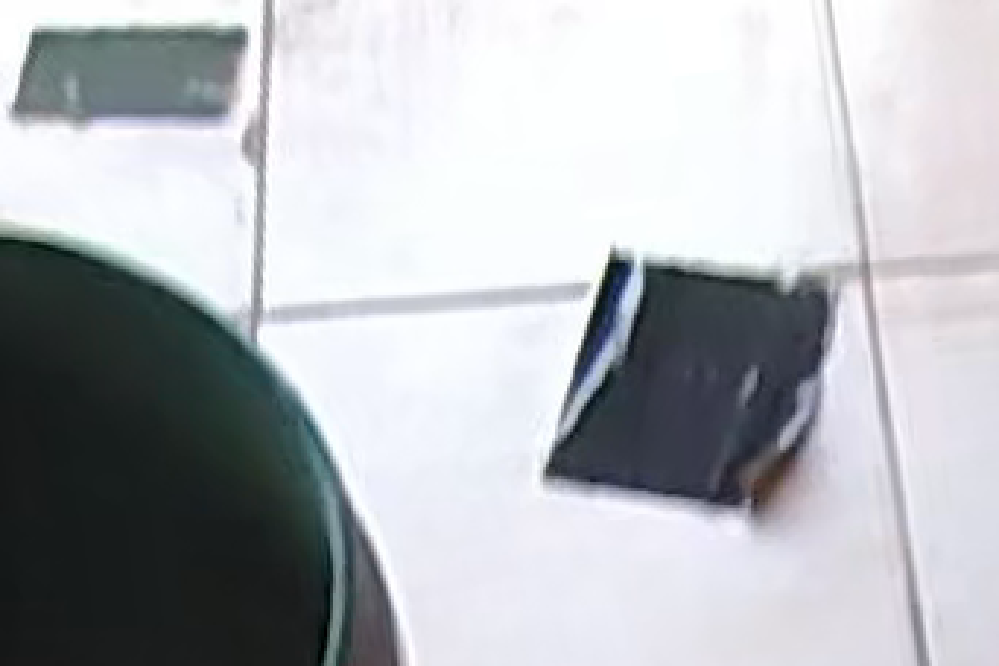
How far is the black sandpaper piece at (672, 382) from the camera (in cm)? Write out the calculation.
Edges: (574, 362), (820, 403)
Physical size: about 11.8 cm
Apparent size = sqrt((820 - 574)^2 + (403 - 362)^2) = 249 px
Focal length: about 2170 px
Distance = focal length * physical size / apparent size = 2170 * 11.8 / 249 = 102.8 cm
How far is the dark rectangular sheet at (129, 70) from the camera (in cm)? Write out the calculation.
Edges: (18, 77), (243, 74)
Physical size: about 12.0 cm
Apparent size = sqrt((243 - 18)^2 + (77 - 74)^2) = 225 px
Distance = focal length * physical size / apparent size = 2170 * 12.0 / 225 = 115.7 cm
